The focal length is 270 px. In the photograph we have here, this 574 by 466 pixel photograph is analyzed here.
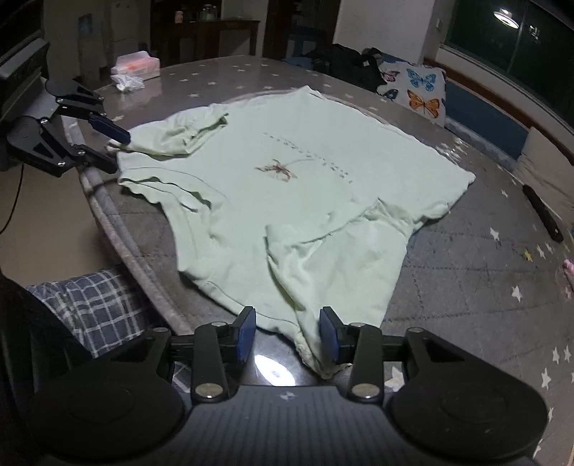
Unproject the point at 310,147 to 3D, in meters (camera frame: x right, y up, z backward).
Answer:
(0.030, 0.133, -0.331)

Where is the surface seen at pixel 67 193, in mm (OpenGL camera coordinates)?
(-1311, 327, -1167)

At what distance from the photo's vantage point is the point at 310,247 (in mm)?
208

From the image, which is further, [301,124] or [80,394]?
[301,124]

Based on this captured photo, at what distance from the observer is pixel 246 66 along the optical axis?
0.64 metres

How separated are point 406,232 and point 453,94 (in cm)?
180.7

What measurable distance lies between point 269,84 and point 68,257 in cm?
110.8

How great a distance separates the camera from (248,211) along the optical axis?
23.3cm

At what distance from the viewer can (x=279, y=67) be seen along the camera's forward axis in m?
0.67

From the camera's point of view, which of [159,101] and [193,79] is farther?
[193,79]

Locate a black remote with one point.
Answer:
(542, 212)

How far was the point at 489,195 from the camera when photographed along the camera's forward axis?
13.68 inches

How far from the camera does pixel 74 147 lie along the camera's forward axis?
19.1 centimetres

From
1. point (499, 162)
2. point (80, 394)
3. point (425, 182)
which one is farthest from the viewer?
point (499, 162)

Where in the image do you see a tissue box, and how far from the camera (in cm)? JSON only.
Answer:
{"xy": [136, 65], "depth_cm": 47.6}

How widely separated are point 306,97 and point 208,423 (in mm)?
554

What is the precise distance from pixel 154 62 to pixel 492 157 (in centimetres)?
191.5

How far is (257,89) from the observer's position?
48.6cm

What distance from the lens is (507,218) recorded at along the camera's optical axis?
31.3 cm
